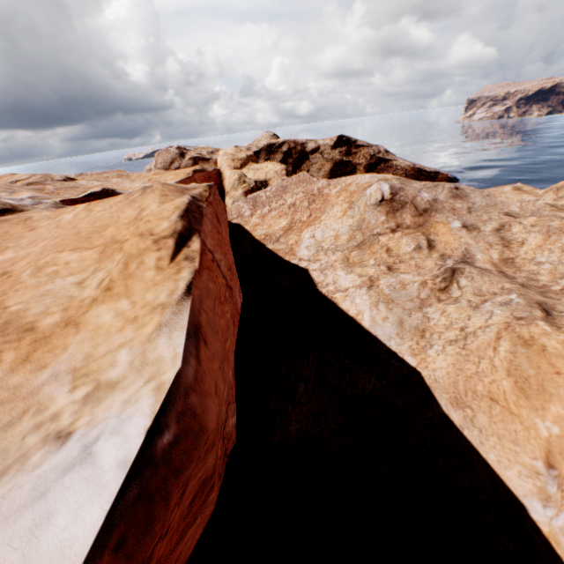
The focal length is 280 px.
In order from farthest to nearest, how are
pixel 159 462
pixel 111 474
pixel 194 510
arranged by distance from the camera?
pixel 194 510 → pixel 159 462 → pixel 111 474

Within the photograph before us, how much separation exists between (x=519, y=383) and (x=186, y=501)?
11.2 metres

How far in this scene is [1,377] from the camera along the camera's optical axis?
3629 mm

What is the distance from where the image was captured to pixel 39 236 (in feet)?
21.7

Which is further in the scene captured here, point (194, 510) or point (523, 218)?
point (523, 218)

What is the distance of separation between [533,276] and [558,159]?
2506 inches

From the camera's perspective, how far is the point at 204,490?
402 centimetres

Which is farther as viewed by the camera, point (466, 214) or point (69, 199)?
point (69, 199)

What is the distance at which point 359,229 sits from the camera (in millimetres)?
19500

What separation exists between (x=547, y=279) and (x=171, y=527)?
57.4ft

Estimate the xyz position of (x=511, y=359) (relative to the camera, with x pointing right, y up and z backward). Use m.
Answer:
(8.21, -2.76, -10.09)

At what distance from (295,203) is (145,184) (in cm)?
1933

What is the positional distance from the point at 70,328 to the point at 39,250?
2.93 meters

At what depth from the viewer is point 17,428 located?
10.3 feet

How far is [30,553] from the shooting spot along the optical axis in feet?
6.58

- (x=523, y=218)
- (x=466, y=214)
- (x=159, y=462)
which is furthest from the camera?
(x=466, y=214)

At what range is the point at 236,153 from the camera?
4191 centimetres

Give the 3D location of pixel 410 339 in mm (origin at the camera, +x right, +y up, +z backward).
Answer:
(5758, -2592, -12664)

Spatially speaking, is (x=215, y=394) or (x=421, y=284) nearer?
(x=215, y=394)

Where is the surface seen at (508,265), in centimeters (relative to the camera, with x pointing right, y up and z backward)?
(1203, 87, -1501)

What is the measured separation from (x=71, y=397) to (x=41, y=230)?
5657mm

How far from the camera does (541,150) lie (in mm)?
65250

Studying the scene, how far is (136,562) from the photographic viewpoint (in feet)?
7.71
